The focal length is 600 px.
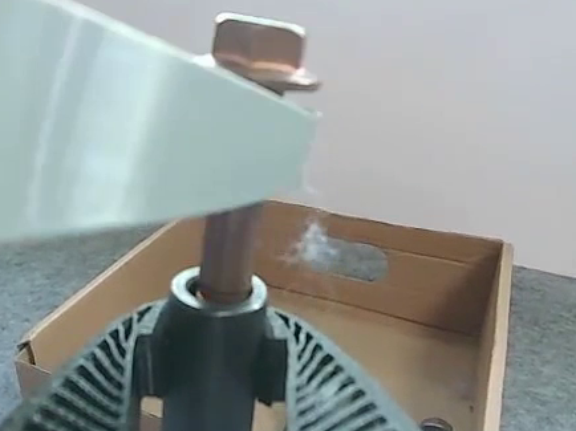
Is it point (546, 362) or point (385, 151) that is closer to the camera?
point (546, 362)

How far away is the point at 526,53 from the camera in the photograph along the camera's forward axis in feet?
1.282

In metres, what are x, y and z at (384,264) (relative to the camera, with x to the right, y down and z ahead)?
(0.061, 0.031, 0.382)

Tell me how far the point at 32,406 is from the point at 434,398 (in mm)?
271

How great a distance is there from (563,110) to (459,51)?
7.8 cm

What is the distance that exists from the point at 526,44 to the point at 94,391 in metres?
0.374

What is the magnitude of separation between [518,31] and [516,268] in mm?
174

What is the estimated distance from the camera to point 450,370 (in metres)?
0.343

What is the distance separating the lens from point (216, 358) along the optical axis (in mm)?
107

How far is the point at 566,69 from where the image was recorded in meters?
0.386

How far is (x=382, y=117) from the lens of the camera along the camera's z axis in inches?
17.61

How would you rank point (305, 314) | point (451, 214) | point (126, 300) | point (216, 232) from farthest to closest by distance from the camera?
point (451, 214)
point (305, 314)
point (126, 300)
point (216, 232)

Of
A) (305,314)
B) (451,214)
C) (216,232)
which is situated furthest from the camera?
(451,214)

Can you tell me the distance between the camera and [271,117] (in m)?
0.086

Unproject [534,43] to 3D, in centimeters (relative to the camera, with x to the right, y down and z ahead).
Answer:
(15.8, -11.1, 38.6)

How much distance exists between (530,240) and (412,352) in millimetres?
148

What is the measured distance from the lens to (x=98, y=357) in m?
0.102

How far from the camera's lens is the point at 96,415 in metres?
0.089

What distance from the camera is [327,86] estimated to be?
17.91 inches

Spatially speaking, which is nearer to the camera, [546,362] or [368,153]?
[546,362]

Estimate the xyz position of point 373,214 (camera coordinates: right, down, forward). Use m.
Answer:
(0.069, -0.001, 0.484)

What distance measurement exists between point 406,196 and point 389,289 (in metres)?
0.105
